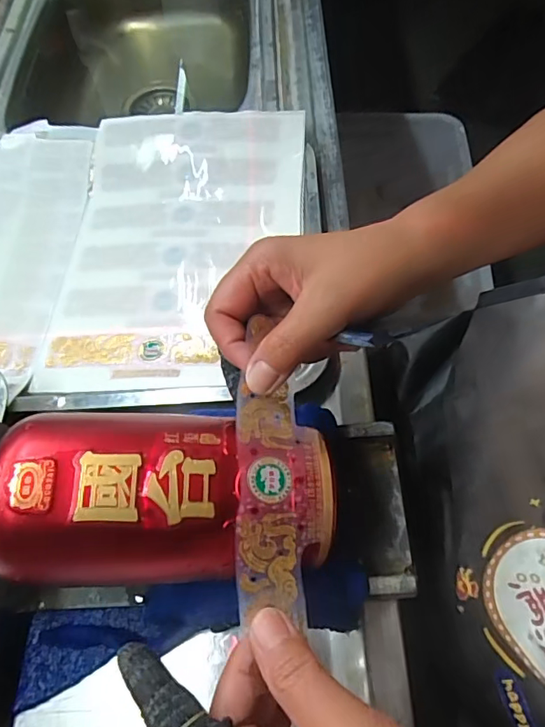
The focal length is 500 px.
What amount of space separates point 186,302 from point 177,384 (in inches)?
3.24

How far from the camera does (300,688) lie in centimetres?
18.9

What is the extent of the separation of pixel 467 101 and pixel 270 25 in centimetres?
123.9

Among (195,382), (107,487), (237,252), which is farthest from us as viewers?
(237,252)

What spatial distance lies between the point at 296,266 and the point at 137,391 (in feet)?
0.568

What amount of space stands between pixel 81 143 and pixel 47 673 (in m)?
0.462

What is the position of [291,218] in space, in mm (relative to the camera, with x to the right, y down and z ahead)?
(17, -129, 446)

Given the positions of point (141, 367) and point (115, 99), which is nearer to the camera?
point (141, 367)

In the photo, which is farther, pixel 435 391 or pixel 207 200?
pixel 207 200

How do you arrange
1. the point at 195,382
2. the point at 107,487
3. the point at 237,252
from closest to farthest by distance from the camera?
the point at 107,487 → the point at 195,382 → the point at 237,252

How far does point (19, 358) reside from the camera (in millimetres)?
411

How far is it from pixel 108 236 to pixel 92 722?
1.225 feet

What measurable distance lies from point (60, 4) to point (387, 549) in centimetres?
84.8

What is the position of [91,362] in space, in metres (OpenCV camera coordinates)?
(-0.144, -0.001, 0.399)

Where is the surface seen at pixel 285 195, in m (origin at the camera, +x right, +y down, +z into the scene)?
(0.012, -0.153, 0.455)

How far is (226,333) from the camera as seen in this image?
26.3cm

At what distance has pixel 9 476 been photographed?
8.55 inches

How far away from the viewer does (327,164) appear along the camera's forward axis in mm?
480

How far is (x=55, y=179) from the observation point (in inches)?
19.84

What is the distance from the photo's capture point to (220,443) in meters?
0.248

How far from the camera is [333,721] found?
0.178 meters

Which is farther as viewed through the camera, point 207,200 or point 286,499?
point 207,200

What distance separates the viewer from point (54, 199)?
0.499 meters
